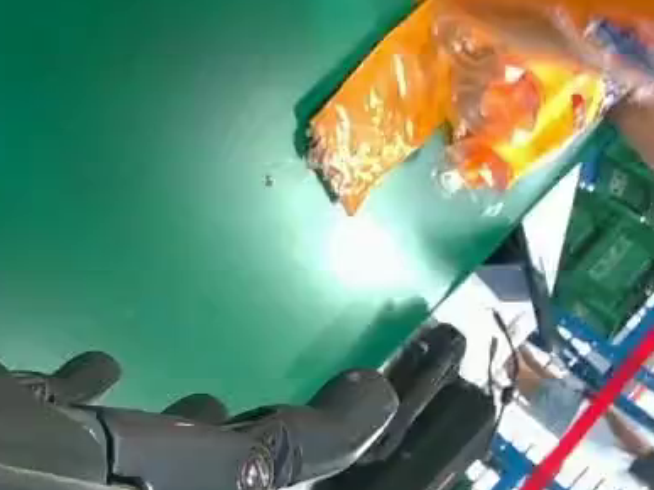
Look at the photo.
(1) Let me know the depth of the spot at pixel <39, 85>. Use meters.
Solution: 0.283 m.
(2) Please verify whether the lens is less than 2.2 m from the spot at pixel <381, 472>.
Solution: Yes.
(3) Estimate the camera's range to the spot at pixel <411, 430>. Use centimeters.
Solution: 94.5 cm.
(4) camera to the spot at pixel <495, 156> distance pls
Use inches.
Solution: 21.7 in.
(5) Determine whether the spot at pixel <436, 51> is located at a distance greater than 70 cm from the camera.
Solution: No.
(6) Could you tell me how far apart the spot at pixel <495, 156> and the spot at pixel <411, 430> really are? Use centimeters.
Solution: 49.2 cm.
